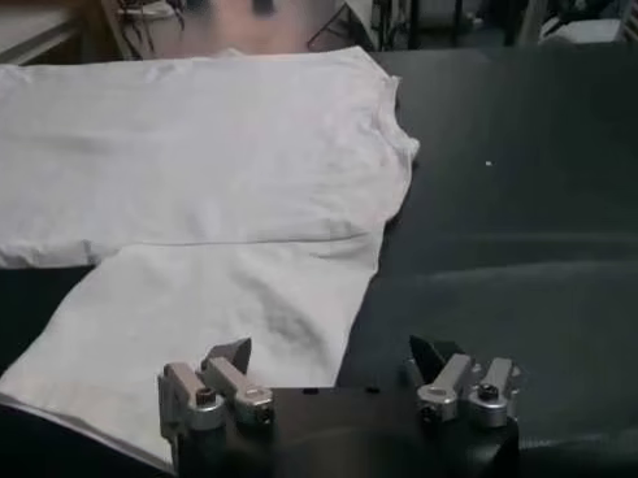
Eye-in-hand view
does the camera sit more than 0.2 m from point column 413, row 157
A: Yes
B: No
A
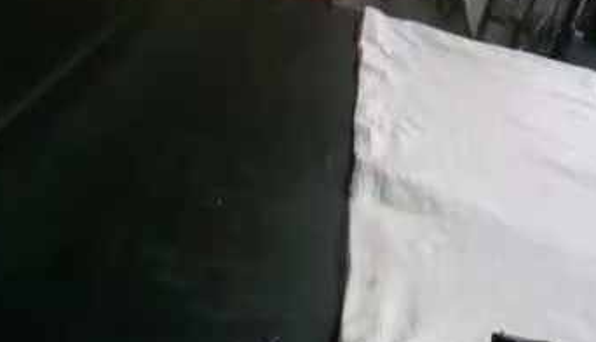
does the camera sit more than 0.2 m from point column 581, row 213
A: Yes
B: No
A
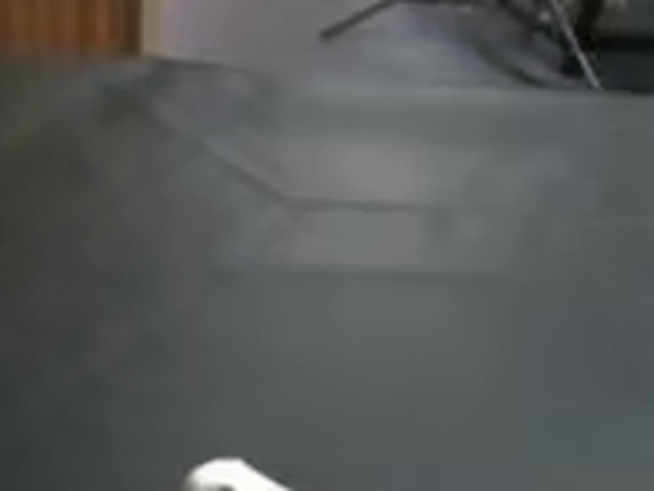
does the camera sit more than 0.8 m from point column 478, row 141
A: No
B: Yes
A
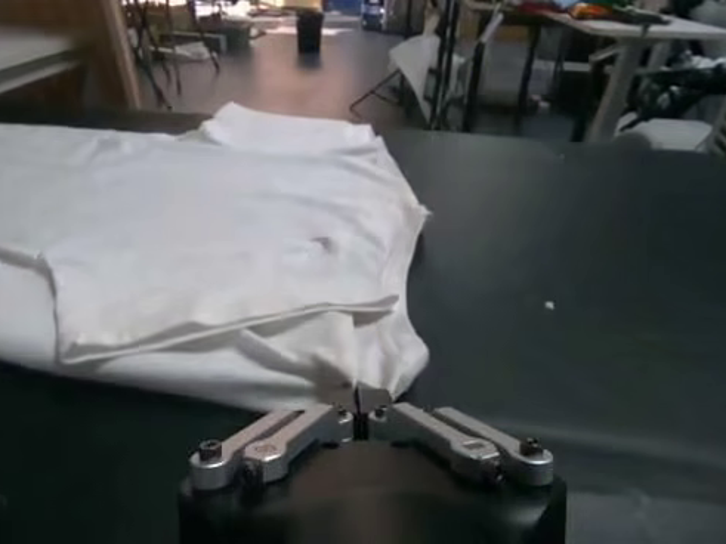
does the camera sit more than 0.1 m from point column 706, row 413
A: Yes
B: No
A
